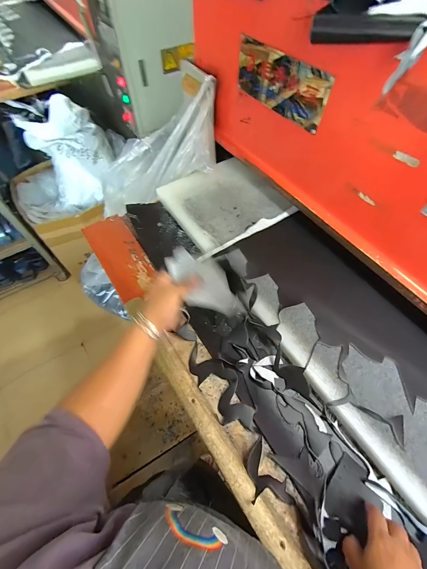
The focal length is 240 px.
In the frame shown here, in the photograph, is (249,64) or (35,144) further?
(35,144)

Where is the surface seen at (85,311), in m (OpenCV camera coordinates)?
(-0.931, 0.200, 1.755)

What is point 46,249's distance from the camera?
1.484m

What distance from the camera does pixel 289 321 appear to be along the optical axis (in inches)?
20.86

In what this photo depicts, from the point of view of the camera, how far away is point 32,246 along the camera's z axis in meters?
1.434

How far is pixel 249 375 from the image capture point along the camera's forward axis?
495 millimetres

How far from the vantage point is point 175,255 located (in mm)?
400

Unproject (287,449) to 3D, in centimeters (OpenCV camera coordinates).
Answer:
(13.3, 29.8, 43.4)

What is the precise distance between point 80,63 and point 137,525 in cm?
185.8

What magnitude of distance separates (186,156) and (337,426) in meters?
0.802

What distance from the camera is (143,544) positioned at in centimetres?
19.1

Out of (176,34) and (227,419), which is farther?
(176,34)

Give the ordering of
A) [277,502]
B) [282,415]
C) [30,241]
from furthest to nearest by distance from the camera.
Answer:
[30,241]
[282,415]
[277,502]

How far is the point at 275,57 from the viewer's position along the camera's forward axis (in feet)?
1.711

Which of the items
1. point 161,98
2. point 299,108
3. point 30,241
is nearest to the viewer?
point 299,108

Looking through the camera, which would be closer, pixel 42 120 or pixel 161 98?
pixel 161 98

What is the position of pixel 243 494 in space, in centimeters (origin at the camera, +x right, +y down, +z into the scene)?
(4.5, 31.6, 36.3)

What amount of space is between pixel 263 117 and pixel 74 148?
1075 millimetres

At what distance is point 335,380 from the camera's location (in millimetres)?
473

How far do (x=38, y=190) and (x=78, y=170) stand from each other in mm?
340

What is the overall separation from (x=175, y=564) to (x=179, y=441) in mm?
1136

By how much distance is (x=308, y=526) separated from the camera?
0.367 m

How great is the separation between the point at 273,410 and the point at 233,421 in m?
0.084
